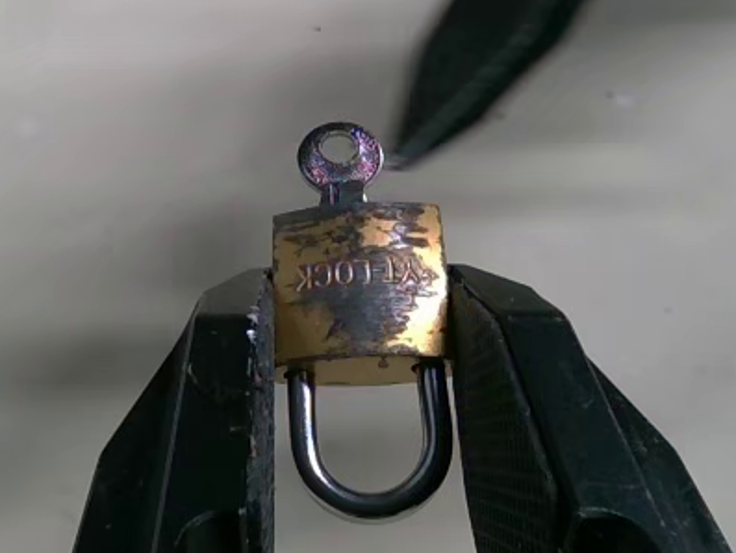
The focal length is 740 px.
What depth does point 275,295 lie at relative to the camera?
9.6 centimetres

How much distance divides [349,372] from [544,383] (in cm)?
3.2

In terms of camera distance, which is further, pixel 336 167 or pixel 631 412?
pixel 336 167

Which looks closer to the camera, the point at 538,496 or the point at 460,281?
the point at 538,496

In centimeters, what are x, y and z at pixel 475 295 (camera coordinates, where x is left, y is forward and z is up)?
(-1.2, 8.7, -0.2)

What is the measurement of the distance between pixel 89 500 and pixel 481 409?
41 millimetres

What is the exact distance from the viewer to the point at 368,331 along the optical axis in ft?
0.304

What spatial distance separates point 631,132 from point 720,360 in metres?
0.066

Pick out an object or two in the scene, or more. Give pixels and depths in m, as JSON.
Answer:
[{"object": "brass padlock", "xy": [358, 277], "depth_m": 0.095}]

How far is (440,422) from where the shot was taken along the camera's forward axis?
9.4cm

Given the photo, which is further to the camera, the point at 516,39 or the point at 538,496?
the point at 516,39

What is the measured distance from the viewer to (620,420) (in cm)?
7.0

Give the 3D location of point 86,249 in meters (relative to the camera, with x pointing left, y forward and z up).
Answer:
(0.069, 0.174, 0.007)

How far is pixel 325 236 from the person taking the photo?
9.8 cm

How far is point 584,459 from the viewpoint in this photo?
6.5 centimetres

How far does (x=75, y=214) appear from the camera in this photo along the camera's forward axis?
17.9 cm

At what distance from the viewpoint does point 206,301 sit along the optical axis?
82 millimetres

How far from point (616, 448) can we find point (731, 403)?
12.2 cm
